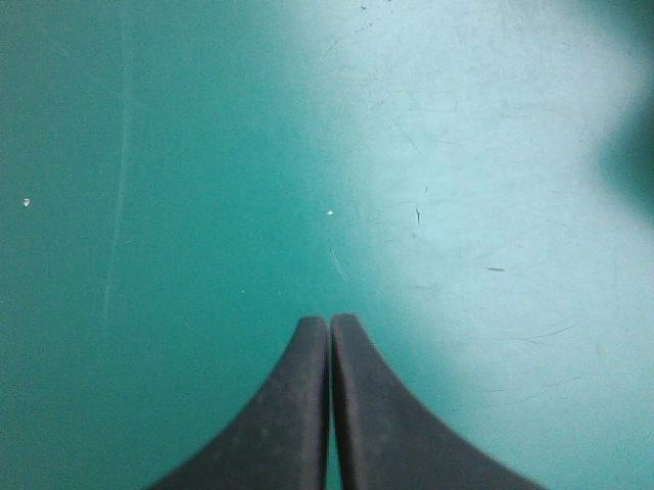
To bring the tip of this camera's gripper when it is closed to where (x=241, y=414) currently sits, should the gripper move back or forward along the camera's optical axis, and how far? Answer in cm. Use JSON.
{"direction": "back", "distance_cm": 4.2}

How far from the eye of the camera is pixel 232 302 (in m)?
0.290

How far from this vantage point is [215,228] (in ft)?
0.981

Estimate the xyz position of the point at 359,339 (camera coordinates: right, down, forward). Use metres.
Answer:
(0.007, 0.024, 0.102)

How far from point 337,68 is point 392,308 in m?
0.145

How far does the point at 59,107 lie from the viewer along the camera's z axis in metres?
0.330

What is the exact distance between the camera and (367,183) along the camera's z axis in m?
0.289

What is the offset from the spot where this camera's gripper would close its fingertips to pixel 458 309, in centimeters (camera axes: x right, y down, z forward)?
(7.1, 1.7, 15.0)

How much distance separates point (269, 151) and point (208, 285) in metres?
0.086

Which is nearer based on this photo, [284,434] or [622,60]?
[284,434]

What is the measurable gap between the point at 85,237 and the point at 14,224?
50mm

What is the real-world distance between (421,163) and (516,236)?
0.211 ft

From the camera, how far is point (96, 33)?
335 millimetres

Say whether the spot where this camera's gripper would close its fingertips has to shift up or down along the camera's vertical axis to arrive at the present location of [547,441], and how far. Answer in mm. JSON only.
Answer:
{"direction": "down", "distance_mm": 79}

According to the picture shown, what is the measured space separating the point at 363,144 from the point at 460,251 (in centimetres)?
8.2

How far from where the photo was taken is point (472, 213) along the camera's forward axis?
277 mm

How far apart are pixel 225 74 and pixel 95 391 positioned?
0.203m

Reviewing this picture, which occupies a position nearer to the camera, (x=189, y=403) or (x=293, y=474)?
(x=293, y=474)

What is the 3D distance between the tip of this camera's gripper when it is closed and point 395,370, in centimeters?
16.2

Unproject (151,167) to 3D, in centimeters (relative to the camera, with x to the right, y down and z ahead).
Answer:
(-10.5, -3.2, 31.3)

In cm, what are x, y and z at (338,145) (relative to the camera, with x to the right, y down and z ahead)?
(0.9, -4.4, 29.5)

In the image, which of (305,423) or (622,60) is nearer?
(305,423)

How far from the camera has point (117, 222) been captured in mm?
310

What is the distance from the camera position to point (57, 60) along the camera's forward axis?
33.6 centimetres

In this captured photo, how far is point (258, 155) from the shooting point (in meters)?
0.302
